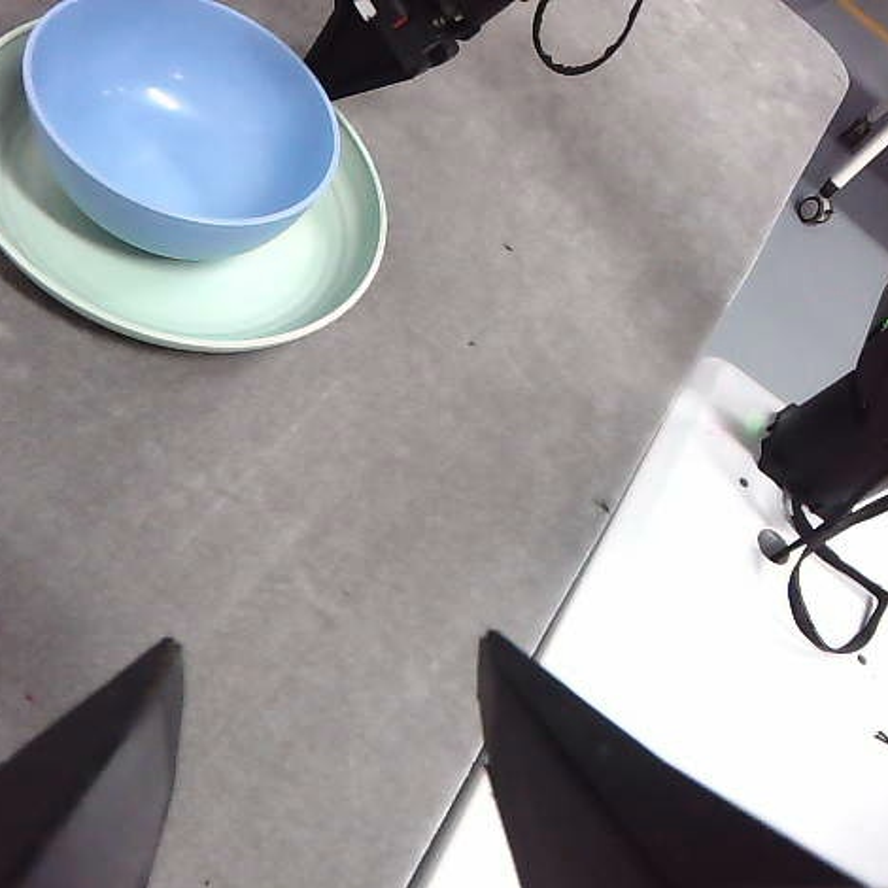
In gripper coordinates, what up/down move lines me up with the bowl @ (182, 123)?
7.6 cm up.
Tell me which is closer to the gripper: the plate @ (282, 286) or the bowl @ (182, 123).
The plate.
